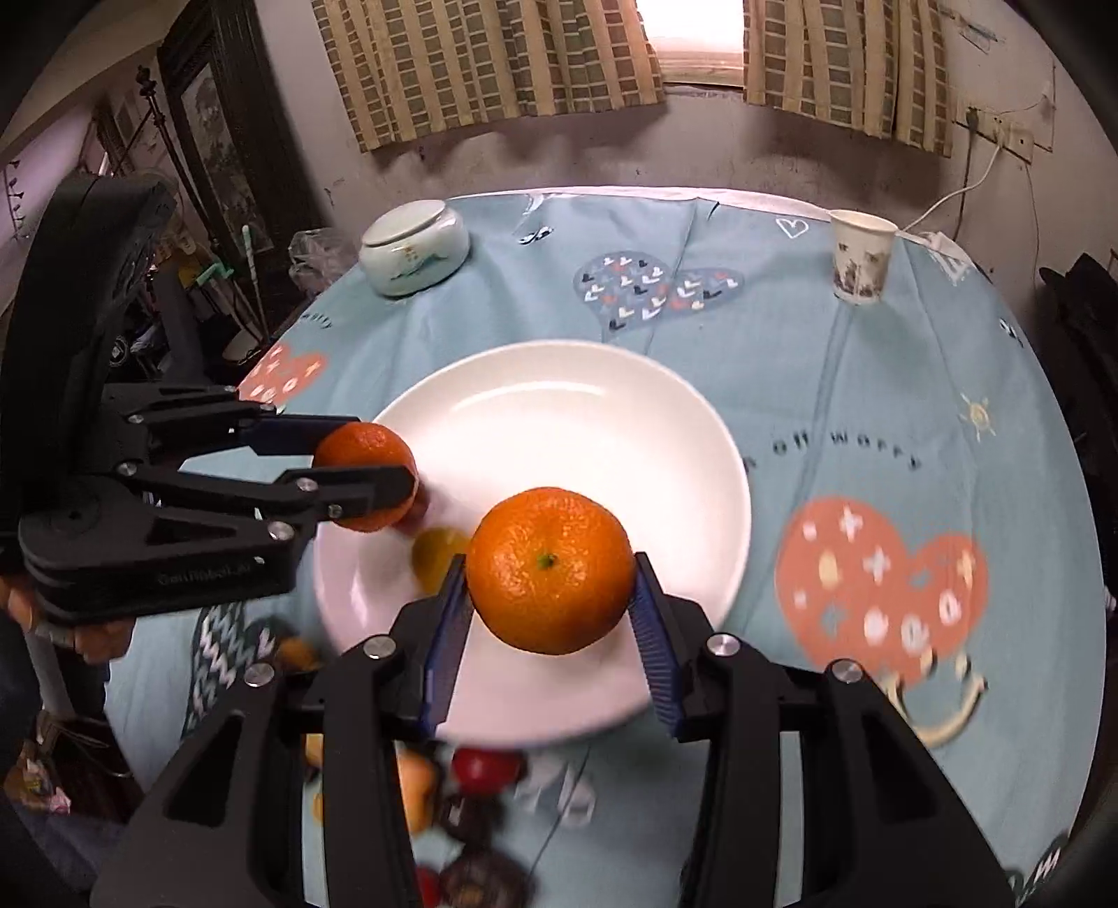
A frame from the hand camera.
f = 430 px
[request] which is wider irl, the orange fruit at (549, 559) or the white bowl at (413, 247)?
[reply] The white bowl
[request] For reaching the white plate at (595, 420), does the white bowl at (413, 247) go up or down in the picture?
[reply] Down
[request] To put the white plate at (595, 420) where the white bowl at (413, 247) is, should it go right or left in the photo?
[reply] Left
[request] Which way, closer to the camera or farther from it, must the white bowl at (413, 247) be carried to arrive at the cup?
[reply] Closer
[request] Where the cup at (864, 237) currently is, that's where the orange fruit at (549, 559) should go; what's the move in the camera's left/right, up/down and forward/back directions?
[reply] 27.3 centimetres to the right, 21.5 centimetres up and 17.0 centimetres forward
